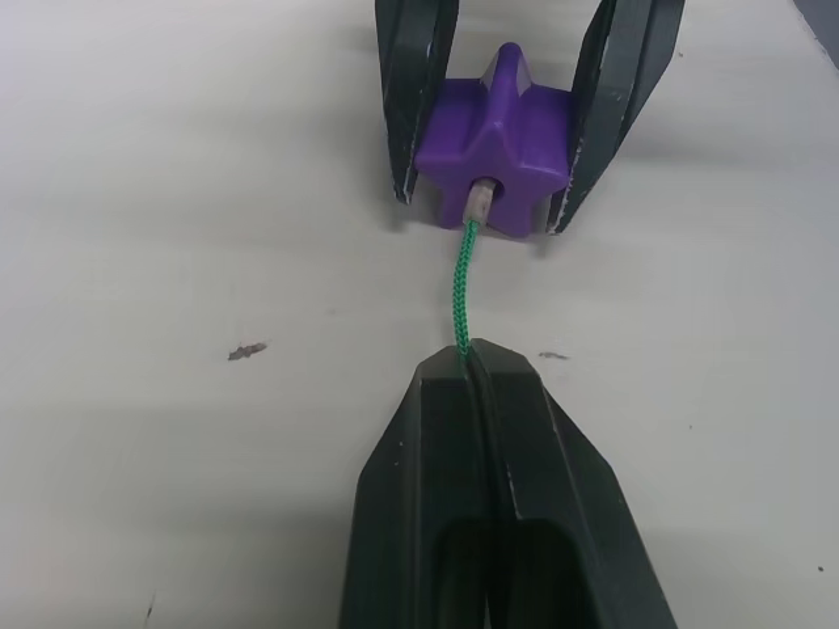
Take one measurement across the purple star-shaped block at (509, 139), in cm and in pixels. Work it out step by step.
True size ≈ 3.2 cm
Edge pixels: (428, 128), (567, 148)
Size in pixels = √((567 - 428)² + (148 - 128)²) = 140 px
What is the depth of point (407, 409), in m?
0.076
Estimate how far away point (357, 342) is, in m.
0.115
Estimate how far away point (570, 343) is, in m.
0.116
